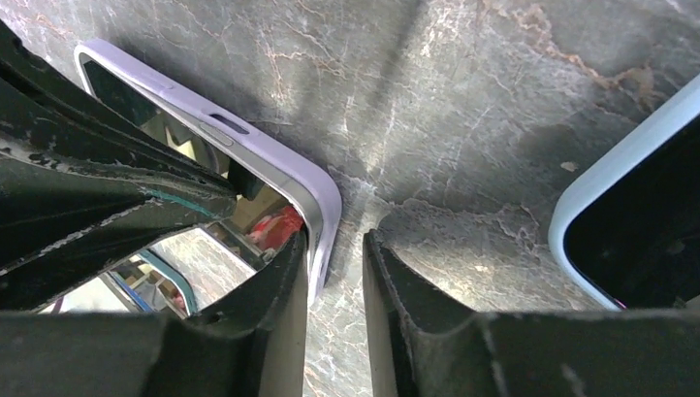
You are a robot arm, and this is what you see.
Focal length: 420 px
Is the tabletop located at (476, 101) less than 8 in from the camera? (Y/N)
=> Y
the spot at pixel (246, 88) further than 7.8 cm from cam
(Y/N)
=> Y
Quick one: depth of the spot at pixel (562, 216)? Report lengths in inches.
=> ~3.6 in
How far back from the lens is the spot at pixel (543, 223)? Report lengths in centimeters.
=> ~10.9 cm
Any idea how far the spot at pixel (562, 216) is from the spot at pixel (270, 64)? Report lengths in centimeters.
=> ~10.0 cm
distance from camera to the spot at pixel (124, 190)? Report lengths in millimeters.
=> ~122 mm
